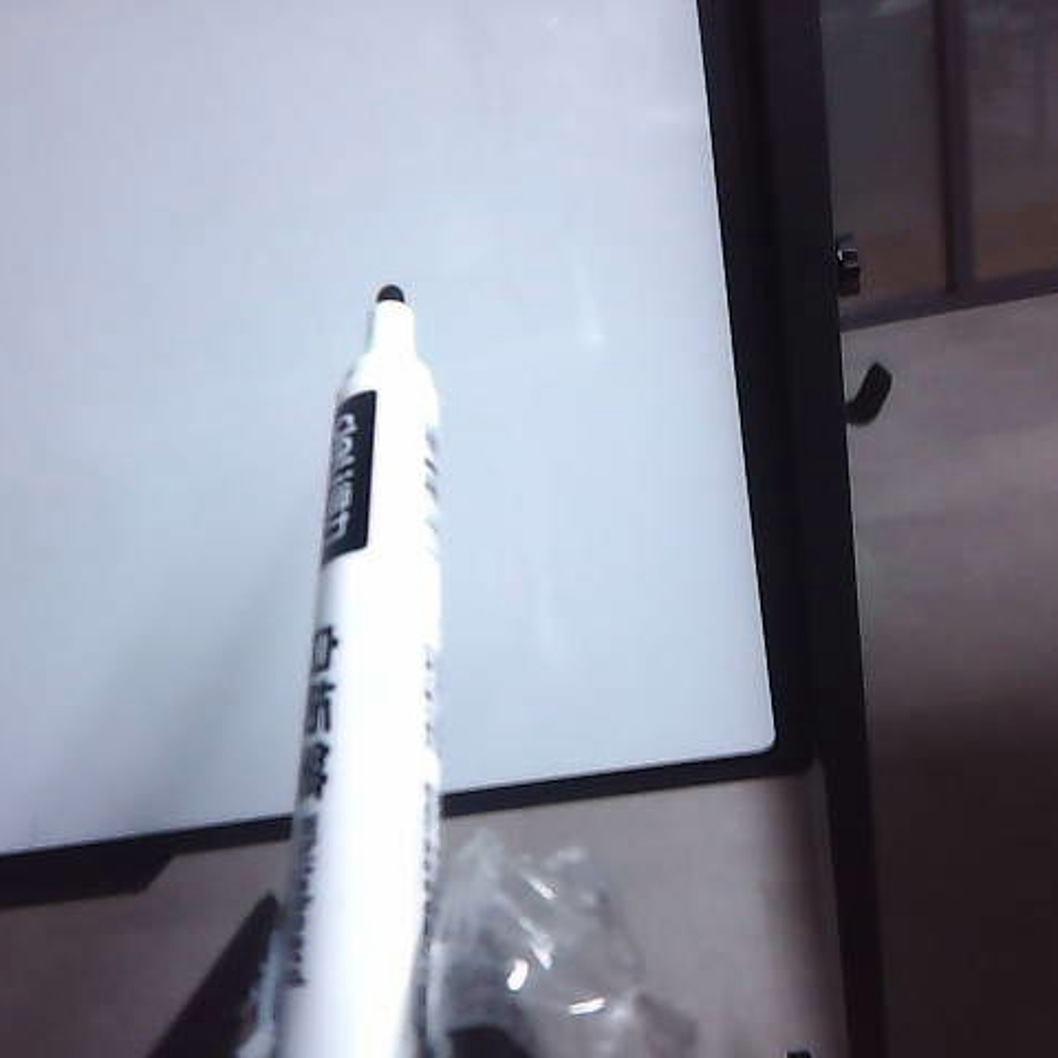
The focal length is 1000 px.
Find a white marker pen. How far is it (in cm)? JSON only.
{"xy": [351, 1001], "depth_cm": 8.2}
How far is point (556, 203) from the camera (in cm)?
37.6
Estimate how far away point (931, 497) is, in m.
2.053
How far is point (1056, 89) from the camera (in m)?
2.759
